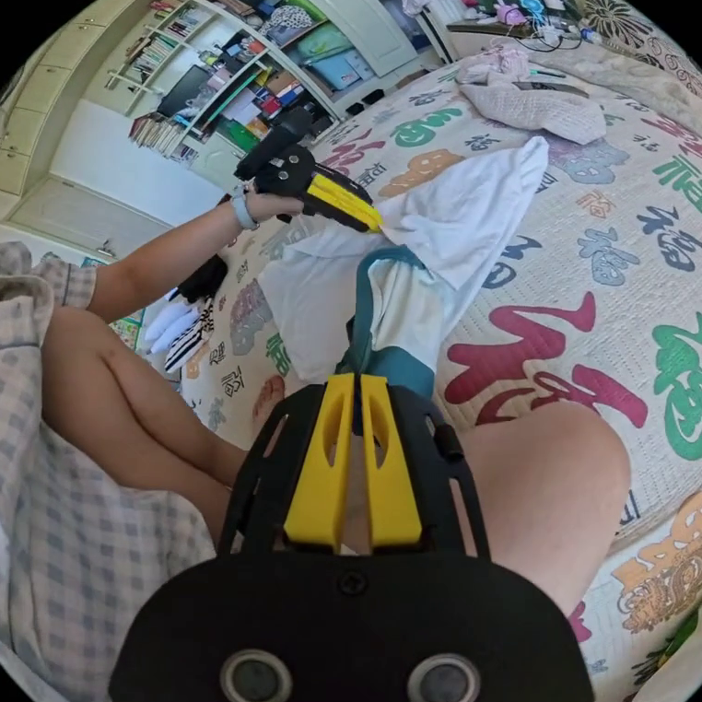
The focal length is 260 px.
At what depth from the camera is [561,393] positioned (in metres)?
0.23

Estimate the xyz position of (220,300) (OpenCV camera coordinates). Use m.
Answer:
(-0.408, -0.166, 0.758)

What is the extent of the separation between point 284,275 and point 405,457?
21.91 inches

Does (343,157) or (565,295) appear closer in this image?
(565,295)

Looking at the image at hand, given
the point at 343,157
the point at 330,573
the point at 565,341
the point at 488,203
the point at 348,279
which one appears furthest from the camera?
the point at 343,157

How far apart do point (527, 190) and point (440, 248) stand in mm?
196

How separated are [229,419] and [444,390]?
1.667 ft

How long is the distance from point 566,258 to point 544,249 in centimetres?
3.2

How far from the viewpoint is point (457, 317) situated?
0.31 metres

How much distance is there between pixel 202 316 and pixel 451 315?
0.76 metres

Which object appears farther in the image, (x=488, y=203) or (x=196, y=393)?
(x=196, y=393)

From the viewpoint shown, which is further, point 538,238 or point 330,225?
point 330,225

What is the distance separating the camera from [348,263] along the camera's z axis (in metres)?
0.46

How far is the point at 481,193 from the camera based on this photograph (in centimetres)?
33.1

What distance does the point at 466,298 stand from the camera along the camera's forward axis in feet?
1.03

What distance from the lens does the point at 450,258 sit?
0.32m

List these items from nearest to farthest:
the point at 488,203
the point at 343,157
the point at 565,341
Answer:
the point at 565,341 < the point at 488,203 < the point at 343,157

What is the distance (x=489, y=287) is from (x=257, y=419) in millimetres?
491

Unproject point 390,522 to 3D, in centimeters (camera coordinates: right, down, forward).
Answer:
(1.0, 4.3, 5.6)

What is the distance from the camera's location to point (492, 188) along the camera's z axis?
0.33 metres

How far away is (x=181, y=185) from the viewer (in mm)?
2251

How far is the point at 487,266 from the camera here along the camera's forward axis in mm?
311

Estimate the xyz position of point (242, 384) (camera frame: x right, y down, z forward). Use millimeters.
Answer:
(-256, 74, 577)
